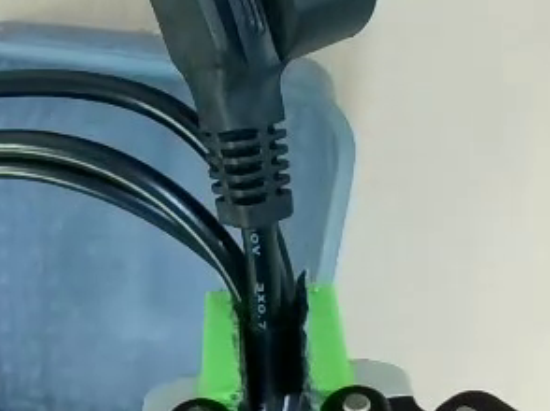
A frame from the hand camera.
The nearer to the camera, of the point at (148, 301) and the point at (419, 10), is the point at (419, 10).
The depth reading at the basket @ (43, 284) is 40.3 cm.
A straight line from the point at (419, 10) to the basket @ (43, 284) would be 27.3 cm long.
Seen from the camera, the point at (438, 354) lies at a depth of 39.0 cm.
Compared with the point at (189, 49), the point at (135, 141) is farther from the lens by 24.1 cm.
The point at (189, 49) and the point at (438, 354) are 31.5 cm apart.
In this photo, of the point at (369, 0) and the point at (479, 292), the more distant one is the point at (479, 292).
